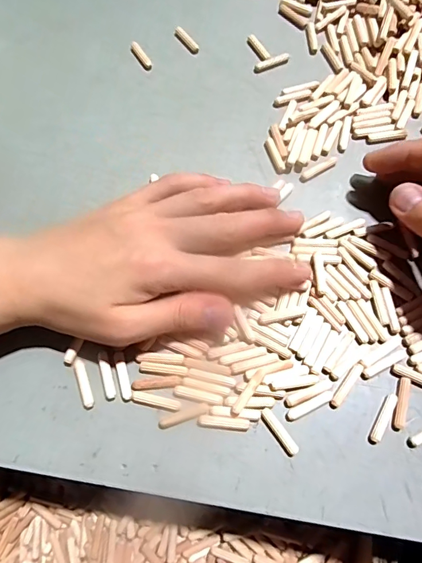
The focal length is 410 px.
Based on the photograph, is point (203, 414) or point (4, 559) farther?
point (4, 559)

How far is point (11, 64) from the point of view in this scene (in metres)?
0.335

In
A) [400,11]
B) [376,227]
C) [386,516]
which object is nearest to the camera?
[386,516]

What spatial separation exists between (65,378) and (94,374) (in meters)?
0.020

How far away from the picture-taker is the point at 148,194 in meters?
0.263

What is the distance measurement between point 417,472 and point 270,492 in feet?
0.276

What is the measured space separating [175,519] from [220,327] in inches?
6.43

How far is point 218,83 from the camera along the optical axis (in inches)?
12.84

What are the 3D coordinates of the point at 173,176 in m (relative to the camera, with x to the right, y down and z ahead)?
(-0.025, -0.070, 0.270)

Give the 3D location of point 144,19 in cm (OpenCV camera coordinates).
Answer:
(-5.7, -22.2, 34.7)

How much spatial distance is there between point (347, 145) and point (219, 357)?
183 mm

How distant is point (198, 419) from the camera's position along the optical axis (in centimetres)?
24.1

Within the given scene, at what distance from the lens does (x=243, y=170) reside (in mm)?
300

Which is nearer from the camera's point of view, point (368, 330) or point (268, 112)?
point (368, 330)

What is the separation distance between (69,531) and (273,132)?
1.117ft

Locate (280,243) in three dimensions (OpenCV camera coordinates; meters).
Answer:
(0.046, -0.025, 0.274)

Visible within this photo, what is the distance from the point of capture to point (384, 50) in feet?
1.046

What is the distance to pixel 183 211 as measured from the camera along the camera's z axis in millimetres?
249

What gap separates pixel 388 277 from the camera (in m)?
0.266

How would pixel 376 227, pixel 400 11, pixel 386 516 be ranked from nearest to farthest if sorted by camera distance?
pixel 386 516 → pixel 376 227 → pixel 400 11

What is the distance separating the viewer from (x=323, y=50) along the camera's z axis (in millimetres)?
332

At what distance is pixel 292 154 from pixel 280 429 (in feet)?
0.608

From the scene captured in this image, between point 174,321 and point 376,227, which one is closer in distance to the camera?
point 174,321
